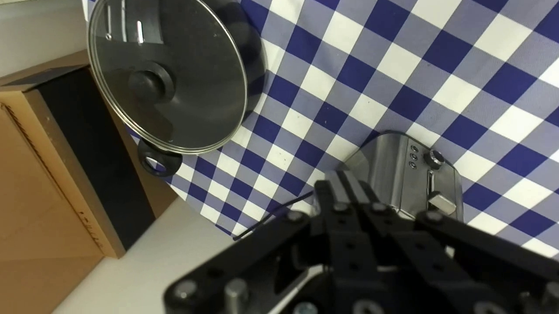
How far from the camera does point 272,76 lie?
52.7 cm

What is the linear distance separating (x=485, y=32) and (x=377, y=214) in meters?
0.391

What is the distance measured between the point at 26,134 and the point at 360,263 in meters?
1.007

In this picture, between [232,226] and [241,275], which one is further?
[232,226]

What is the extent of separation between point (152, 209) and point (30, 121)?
1.598 feet

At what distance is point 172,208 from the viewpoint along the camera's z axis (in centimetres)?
124.1

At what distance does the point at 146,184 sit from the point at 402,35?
38.47 inches

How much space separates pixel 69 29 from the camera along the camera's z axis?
4.283ft

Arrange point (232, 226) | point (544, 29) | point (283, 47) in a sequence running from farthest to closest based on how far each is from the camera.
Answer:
1. point (232, 226)
2. point (283, 47)
3. point (544, 29)

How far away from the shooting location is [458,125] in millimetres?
467

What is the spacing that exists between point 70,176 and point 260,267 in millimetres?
955

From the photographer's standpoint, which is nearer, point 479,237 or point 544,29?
point 479,237

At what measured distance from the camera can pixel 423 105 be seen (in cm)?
47.0

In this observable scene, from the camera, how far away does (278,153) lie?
605 millimetres

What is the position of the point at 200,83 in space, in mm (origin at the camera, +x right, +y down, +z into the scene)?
(-112, -106, 451)

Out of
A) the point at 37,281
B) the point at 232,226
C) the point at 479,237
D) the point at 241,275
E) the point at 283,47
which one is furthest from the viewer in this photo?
the point at 37,281

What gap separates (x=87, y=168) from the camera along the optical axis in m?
0.907

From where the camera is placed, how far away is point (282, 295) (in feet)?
0.370

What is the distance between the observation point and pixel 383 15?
1.399ft

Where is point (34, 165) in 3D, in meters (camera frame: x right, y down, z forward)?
(-0.659, 0.018, 0.861)

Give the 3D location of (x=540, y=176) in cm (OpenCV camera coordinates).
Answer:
(37.6, 2.6, 46.5)

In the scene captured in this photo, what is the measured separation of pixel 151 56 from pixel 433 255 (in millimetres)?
458
